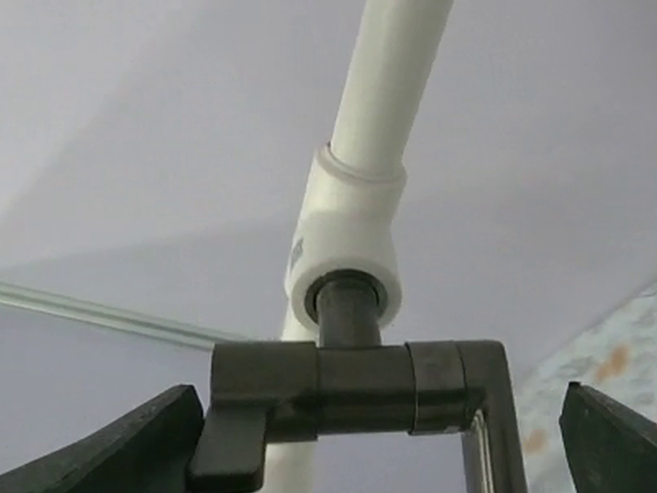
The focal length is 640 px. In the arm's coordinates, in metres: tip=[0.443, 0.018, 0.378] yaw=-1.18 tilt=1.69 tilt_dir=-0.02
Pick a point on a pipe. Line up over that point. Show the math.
Pipe: at (356, 177)
Where the gripper would land: (503, 432)
Offset right in the picture ~ 0.029 m, ignoring height (the point only appears left of the landing spot because of the viewpoint)
Offset up in the picture ~ 0.086 m
Picture right, in the arm's axes = (cos(yaw), sin(yaw)) = (cos(-1.18), sin(-1.18)) = (0.381, -0.925)
Picture up, in the arm's axes = (-sin(yaw), cos(yaw)) = (0.925, 0.381)
Move = offset right * picture right + offset up * picture up = 0.029 * (0.381, -0.925) + 0.086 * (0.925, 0.381) = (0.091, 0.006) m
New position = tip + move = (0.443, 0.018) + (0.091, 0.006) = (0.534, 0.024) m
Length of the move = sqrt(0.091**2 + 0.006**2) = 0.091 m
Already lined up (within 0.02 m)? 0.091 >= 0.02, so no
